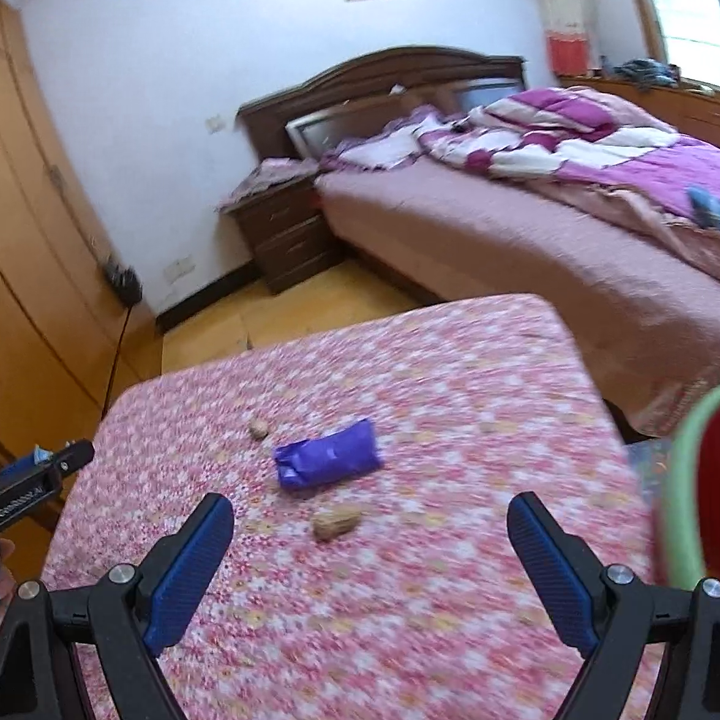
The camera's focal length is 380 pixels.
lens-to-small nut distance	32 cm
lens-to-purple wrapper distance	26 cm
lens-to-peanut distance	23 cm
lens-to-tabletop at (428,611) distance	19 cm
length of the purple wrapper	8 cm
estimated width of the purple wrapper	4 cm
